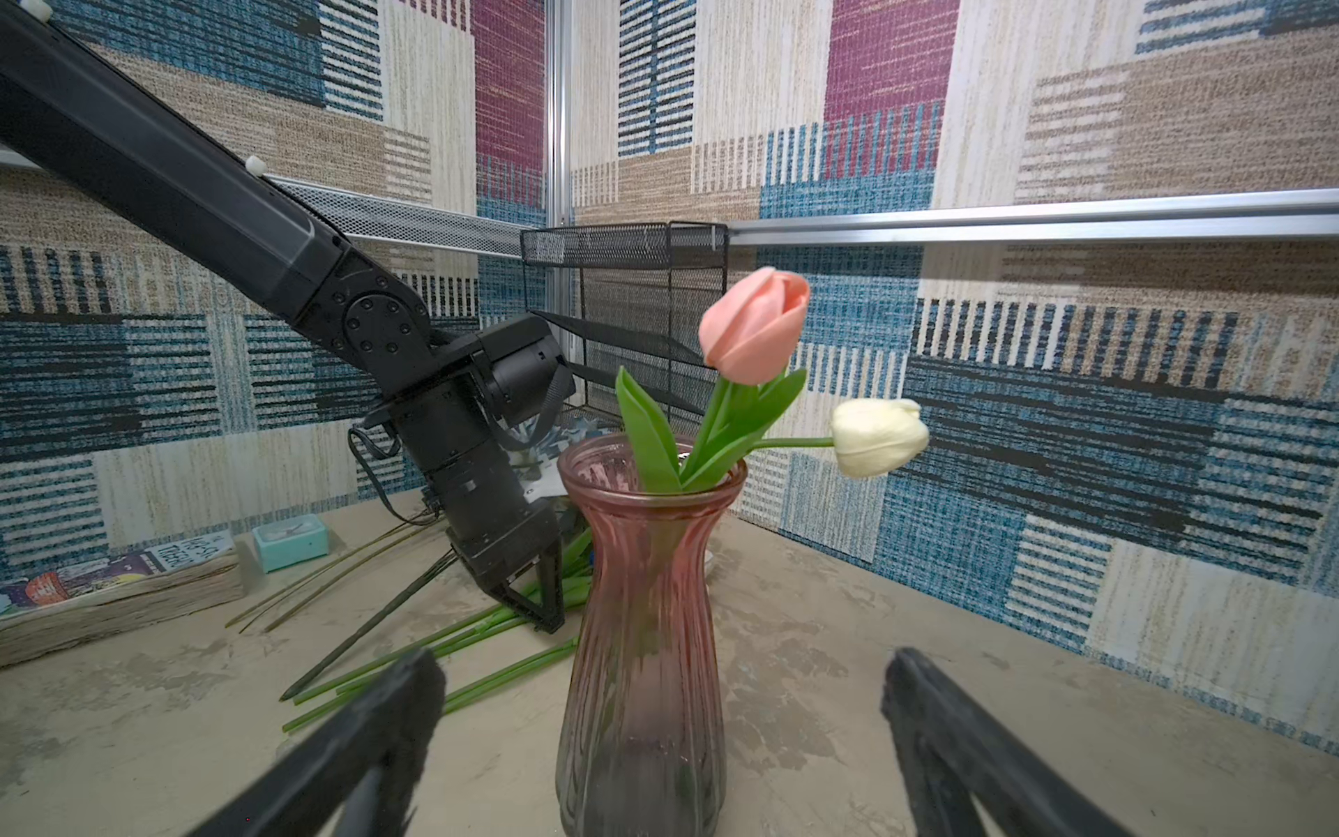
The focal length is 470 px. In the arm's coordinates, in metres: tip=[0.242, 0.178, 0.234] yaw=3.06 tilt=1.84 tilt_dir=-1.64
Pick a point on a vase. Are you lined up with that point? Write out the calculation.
Vase: at (644, 730)
Spot straight below the gripper: below the image
Offset right in the image ≈ 0.001 m
Offset up in the image ≈ 0.131 m
Image right, in the arm's axes = (cos(yaw), sin(yaw)) = (cos(3.06), sin(3.06)) = (-0.997, 0.082)
Image up, in the arm's axes = (-sin(yaw), cos(yaw)) = (-0.082, -0.997)
Move = offset right * image right + offset up * image up = 0.001 * (-0.997, 0.082) + 0.131 * (-0.082, -0.997) = (-0.012, -0.131) m
Goal = tip + move = (0.242, 0.178) + (-0.012, -0.131) = (0.230, 0.047) m
Length of the move = sqrt((-0.012)^2 + (-0.131)^2) = 0.132 m
Lined up (within 0.02 m)? 0.132 >= 0.02, so no
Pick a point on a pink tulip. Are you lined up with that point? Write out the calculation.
Pink tulip: at (750, 326)
Spot straight below the gripper: below the image
Offset right in the image ≈ 0.028 m
Offset up in the image ≈ 0.082 m
Image right, in the arm's axes = (cos(yaw), sin(yaw)) = (cos(3.06), sin(3.06)) = (-0.997, 0.082)
Image up, in the arm's axes = (-sin(yaw), cos(yaw)) = (-0.082, -0.997)
Move = offset right * image right + offset up * image up = 0.028 * (-0.997, 0.082) + 0.082 * (-0.082, -0.997) = (-0.035, -0.079) m
Goal = tip + move = (0.242, 0.178) + (-0.035, -0.079) = (0.207, 0.099) m
Length of the move = sqrt((-0.035)^2 + (-0.079)^2) = 0.086 m
Lined up (within 0.02 m)? 0.086 >= 0.02, so no
